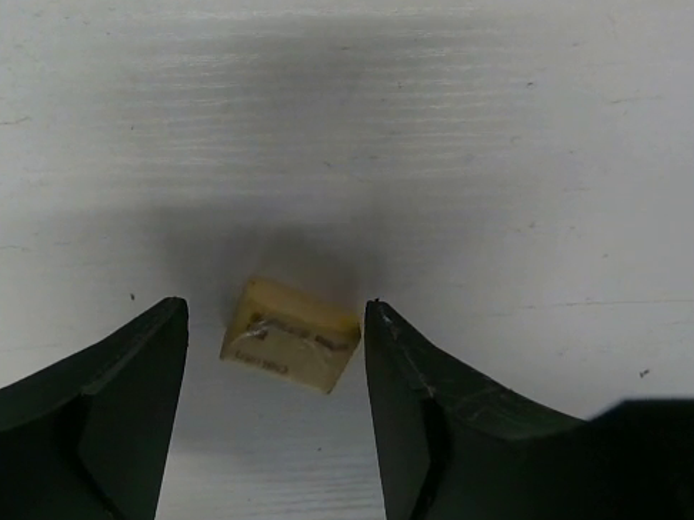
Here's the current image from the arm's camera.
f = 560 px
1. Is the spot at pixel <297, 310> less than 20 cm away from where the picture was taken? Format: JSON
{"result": true}
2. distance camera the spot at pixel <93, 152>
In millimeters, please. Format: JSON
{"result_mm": 131}
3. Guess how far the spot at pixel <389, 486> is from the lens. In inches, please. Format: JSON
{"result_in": 4.3}
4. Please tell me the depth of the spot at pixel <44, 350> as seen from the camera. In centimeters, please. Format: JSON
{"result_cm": 15.6}
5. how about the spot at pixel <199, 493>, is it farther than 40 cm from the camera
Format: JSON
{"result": false}
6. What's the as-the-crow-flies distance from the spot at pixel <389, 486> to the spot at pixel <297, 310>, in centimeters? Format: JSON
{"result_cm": 5.1}
